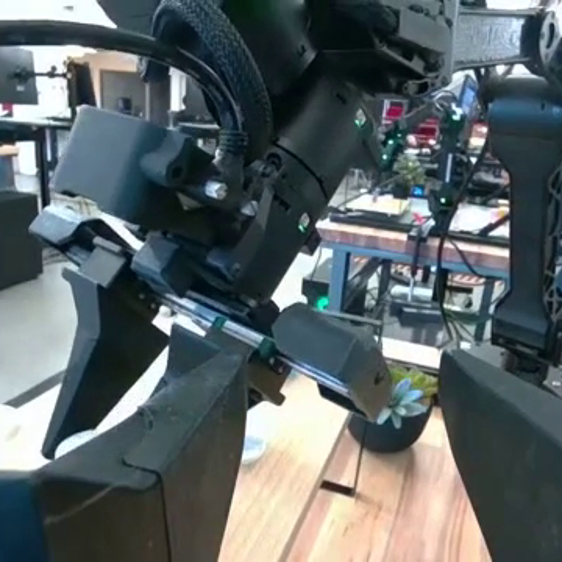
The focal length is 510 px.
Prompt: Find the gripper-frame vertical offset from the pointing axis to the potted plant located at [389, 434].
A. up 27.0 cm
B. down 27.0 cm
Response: B

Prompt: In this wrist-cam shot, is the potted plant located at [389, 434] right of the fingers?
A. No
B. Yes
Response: B

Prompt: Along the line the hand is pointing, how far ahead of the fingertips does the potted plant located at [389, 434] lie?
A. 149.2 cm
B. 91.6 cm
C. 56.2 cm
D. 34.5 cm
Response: D

